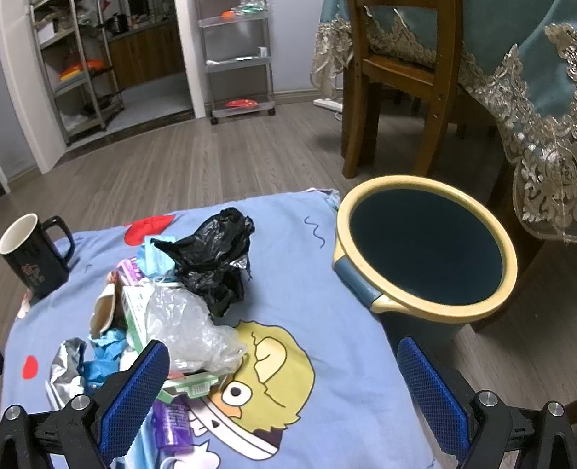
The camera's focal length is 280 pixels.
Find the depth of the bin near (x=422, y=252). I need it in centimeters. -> 48.3 centimeters.
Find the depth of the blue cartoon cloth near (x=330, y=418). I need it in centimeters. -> 20.8 centimeters.
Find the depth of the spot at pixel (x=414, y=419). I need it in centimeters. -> 19.8 centimeters.
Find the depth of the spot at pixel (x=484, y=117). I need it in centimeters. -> 48.1 centimeters.
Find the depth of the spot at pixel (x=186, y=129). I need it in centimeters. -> 137.7 centimeters.
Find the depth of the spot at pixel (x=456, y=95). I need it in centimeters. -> 43.3 centimeters.
